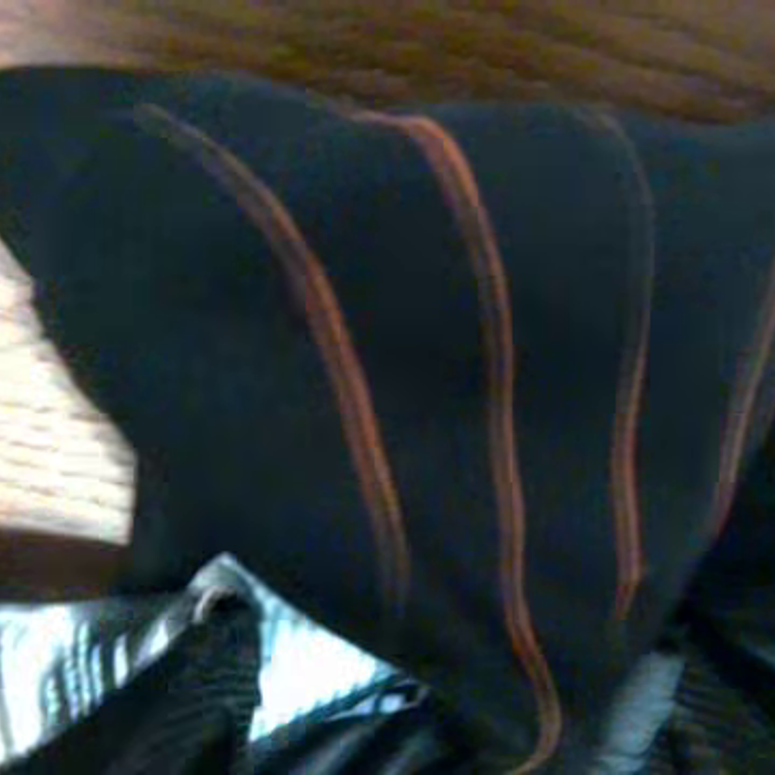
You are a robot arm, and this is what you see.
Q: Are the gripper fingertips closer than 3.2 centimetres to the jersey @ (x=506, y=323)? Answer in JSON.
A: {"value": false}
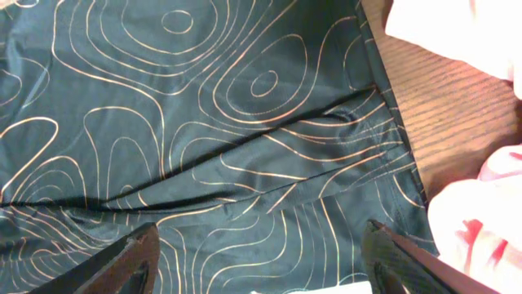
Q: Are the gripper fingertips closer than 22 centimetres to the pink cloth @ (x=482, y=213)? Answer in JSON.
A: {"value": true}
